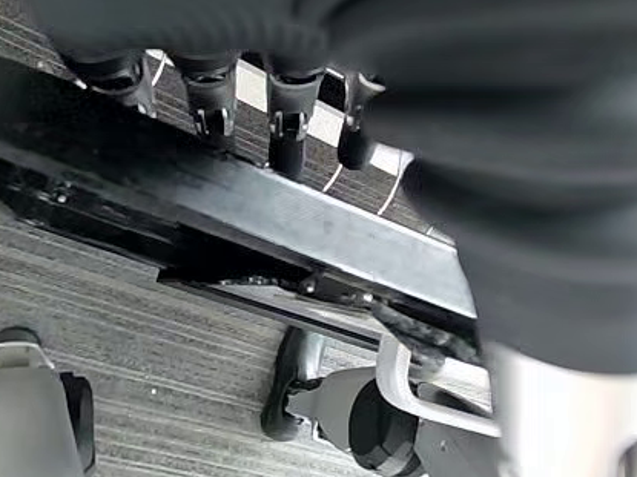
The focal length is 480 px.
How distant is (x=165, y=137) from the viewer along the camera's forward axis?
10.7 cm

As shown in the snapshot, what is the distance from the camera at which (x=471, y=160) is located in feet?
0.21

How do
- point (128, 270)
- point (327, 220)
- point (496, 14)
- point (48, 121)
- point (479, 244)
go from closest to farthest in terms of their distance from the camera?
1. point (496, 14)
2. point (479, 244)
3. point (48, 121)
4. point (327, 220)
5. point (128, 270)

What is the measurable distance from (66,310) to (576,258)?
0.67 meters

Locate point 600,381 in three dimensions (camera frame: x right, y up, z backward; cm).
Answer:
(4.8, -2.5, -8.8)

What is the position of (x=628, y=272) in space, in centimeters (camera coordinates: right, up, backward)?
(4.0, -0.4, -6.6)

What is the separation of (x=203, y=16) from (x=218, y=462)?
2.461 feet

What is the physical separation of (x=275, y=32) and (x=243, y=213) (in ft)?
0.16

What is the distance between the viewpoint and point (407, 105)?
66 mm

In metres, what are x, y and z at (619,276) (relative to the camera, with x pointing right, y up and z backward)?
(0.039, -0.005, -0.066)

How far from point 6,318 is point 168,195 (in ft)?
2.00

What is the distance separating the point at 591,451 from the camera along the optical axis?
10.7 cm

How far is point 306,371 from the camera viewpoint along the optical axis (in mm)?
731

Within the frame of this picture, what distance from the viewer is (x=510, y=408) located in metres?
0.11

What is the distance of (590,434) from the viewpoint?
103mm

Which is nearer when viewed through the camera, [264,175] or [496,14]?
[496,14]

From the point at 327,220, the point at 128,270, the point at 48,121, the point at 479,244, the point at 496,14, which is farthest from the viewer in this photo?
the point at 128,270

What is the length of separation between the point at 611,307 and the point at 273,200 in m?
0.07

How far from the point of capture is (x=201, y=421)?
0.70 m

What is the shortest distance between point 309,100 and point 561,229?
0.11 m

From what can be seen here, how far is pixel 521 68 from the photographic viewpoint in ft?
0.18

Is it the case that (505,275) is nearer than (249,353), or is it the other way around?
(505,275)

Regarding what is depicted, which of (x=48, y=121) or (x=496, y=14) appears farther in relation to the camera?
(x=48, y=121)
